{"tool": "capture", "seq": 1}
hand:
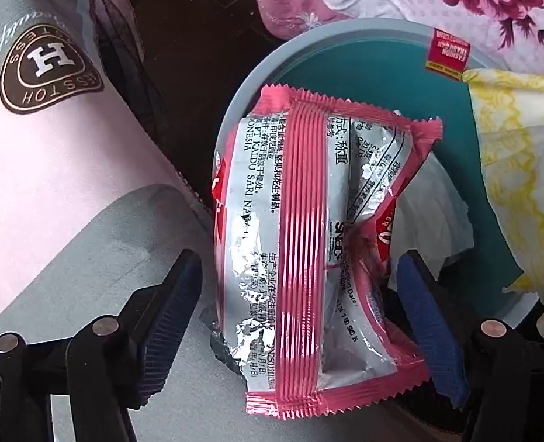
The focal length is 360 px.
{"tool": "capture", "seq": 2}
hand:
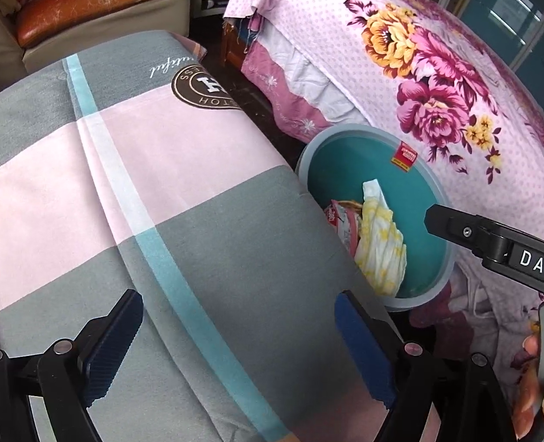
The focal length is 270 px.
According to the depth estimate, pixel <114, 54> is 22.6 centimetres from the camera.
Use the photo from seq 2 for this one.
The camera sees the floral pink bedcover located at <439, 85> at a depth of 30.9 centimetres.
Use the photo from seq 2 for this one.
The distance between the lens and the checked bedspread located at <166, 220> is 16.3 centimetres.
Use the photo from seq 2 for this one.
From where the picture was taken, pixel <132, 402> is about 11.1 centimetres away.
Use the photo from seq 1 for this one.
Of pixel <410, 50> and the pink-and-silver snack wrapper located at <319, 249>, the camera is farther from pixel <410, 50>.
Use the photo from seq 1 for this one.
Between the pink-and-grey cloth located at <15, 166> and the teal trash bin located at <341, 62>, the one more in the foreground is the pink-and-grey cloth.
